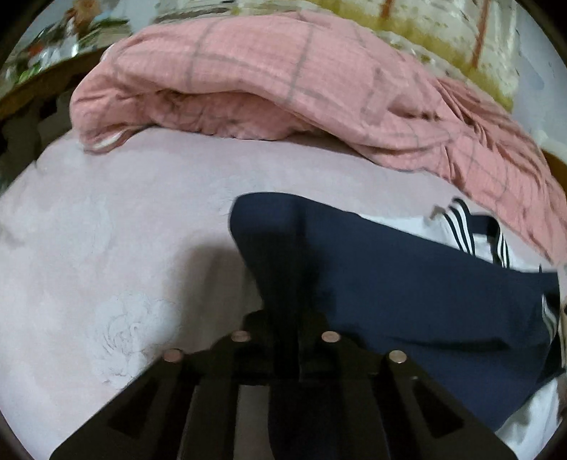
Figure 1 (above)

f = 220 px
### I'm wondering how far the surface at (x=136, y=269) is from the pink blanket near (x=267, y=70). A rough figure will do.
225 mm

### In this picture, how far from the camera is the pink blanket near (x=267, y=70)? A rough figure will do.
189 mm

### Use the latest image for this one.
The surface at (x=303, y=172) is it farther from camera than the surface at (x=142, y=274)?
yes

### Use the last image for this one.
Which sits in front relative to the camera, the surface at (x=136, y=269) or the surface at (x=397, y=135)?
the surface at (x=136, y=269)

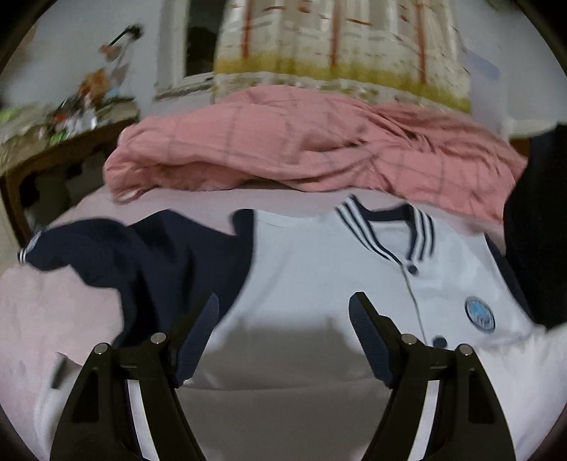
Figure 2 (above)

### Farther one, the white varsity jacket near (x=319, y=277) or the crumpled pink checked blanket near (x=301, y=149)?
the crumpled pink checked blanket

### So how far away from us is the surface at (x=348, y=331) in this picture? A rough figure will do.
178 mm

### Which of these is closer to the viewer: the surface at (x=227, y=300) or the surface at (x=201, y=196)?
the surface at (x=227, y=300)

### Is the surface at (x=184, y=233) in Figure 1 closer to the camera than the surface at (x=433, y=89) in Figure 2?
yes

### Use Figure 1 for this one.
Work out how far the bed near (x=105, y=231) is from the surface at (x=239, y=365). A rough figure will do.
163 mm

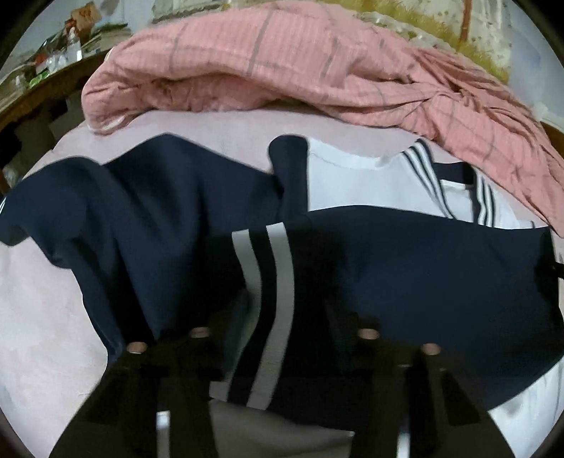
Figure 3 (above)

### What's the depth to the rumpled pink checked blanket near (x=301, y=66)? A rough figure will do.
249 mm

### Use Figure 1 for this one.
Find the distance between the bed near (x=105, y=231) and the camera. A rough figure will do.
143 mm

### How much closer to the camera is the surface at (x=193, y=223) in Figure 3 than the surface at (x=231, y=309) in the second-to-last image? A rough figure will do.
73 mm

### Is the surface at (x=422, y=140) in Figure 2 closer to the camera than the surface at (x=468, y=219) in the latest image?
no

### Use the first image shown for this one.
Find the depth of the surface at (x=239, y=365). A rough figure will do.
68 mm

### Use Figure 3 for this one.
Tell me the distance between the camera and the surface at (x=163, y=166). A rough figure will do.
147 mm

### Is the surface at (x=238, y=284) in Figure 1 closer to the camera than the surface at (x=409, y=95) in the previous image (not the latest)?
yes

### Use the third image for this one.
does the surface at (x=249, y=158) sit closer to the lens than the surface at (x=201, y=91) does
yes

